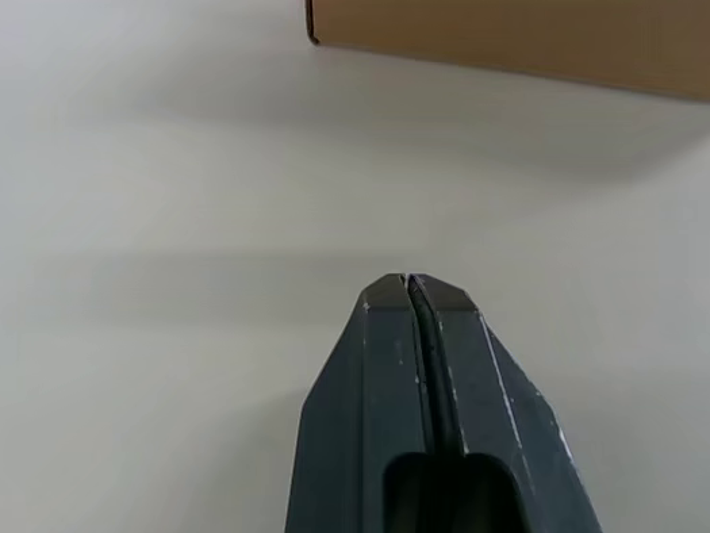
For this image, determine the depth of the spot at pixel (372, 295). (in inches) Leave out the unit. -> 3.1
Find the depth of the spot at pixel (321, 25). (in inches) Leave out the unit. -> 6.7
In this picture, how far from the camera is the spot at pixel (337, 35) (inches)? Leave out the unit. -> 6.8
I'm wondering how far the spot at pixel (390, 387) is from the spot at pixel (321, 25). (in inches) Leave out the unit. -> 5.6
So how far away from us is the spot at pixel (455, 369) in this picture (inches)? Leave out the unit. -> 2.5
